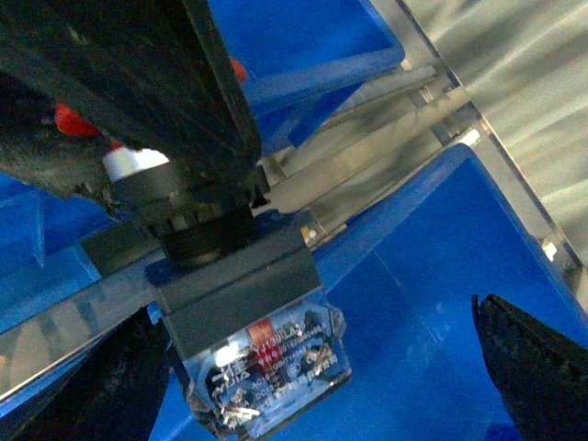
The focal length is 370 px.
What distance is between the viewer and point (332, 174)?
1.501 ft

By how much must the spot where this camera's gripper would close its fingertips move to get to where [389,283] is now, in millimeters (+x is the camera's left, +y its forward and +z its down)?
(-114, 369, 52)

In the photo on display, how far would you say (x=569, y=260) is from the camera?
2.648 ft

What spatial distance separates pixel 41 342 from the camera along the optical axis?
241 millimetres

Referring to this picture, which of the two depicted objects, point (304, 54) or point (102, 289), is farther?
point (304, 54)

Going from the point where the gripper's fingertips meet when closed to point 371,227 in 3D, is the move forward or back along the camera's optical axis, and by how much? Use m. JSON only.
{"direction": "forward", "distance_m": 0.138}

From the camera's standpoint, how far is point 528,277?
35.2cm

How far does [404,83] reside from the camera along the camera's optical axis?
74.4cm

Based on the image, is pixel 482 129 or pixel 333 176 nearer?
pixel 333 176

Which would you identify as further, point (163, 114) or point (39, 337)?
point (39, 337)

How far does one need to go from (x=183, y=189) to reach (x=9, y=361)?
237mm

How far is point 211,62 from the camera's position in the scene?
6.6 centimetres

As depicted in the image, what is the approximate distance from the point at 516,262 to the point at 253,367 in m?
0.353

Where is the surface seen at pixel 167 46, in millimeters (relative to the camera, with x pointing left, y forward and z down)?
(22, 64, -31)

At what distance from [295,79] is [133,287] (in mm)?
199

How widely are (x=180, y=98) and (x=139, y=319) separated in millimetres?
50

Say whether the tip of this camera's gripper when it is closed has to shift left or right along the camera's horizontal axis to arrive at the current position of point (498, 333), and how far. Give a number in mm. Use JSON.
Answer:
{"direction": "right", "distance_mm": 43}

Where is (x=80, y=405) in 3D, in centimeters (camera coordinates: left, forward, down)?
(3.8, 6.5, 3.2)

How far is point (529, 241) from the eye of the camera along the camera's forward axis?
1.145 ft

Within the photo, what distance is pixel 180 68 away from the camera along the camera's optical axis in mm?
65

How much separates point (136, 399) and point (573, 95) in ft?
2.957

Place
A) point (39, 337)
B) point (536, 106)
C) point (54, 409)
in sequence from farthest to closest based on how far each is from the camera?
point (536, 106), point (39, 337), point (54, 409)

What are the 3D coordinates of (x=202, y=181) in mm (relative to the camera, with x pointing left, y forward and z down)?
(20, 78, -9)

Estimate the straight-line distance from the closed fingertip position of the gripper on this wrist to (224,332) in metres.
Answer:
0.029

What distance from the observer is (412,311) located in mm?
470

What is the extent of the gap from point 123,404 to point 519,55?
2.954ft

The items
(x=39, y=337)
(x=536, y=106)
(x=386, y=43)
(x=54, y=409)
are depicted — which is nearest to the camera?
(x=54, y=409)
